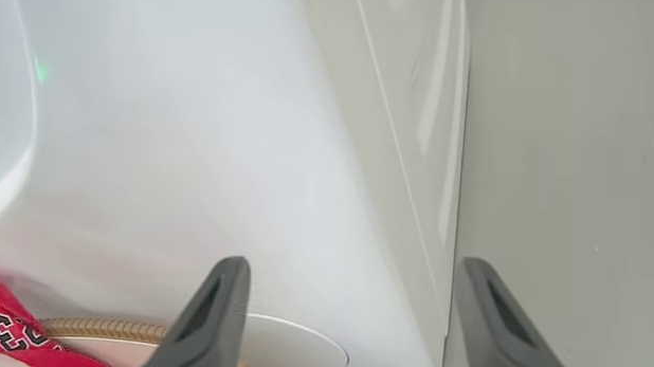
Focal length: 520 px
1. farther from camera: pixel (x=144, y=59) or pixel (x=605, y=288)?
pixel (x=605, y=288)
2. How much is the distance from pixel (x=605, y=288) to pixel (x=144, y=59)?
about 41.0 centimeters
3. What is the true 3D distance from pixel (x=531, y=26) to pixel (x=261, y=195)?
about 60.0 centimeters
4. Does the gap between the lens and pixel (x=494, y=29) exceed 170 centimeters? True or false?
false
5. Measure how much further back pixel (x=531, y=26) is relative to pixel (x=16, y=236).
about 39.5 centimeters
6. Find the distance between pixel (x=261, y=195) and the camera.
about 23.2 centimeters
7. Tell me how far into the scene pixel (x=401, y=124) sits, measured from the camera.
about 26.1 centimeters
8. Not the pixel distance, the real one: how far is pixel (x=494, y=29) from pixel (x=16, y=236)?
about 63.5 centimeters
